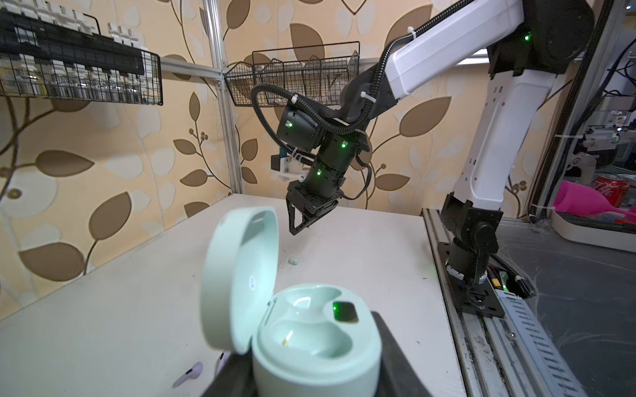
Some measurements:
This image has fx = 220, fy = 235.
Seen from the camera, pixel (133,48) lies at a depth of 39 centimeters.
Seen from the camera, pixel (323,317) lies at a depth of 8 centimeters.
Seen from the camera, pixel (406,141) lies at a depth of 70 centimeters.
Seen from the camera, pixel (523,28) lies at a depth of 28 centimeters.
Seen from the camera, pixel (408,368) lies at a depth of 7 centimeters.
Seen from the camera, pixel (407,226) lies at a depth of 64 centimeters.
